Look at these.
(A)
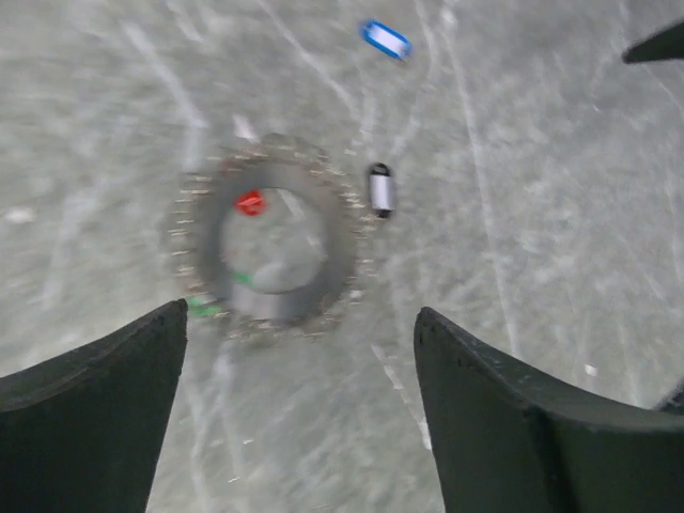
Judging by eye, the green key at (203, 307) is 34.7 centimeters from the camera.
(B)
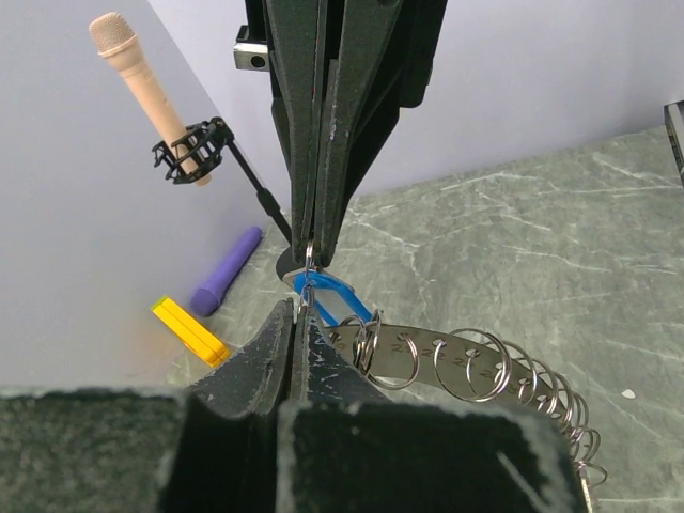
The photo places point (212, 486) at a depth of 4.4 centimeters.
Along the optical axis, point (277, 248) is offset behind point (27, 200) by 29.2 centimeters.
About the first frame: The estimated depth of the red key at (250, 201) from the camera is 36.8 centimeters.
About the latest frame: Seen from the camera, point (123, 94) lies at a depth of 73.8 centimeters.
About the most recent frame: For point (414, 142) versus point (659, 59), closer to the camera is point (659, 59).
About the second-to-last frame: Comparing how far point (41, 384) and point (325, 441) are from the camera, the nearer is point (41, 384).
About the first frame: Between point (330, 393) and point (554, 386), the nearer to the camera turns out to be point (554, 386).
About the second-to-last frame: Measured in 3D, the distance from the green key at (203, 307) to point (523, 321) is 28.6 centimeters.
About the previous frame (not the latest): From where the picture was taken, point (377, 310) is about 39.1 centimeters away.
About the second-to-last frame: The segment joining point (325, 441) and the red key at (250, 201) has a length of 20.1 centimeters.
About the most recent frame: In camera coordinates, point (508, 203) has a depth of 66.8 centimeters.
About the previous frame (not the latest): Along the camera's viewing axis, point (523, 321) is 43.2 centimeters out.
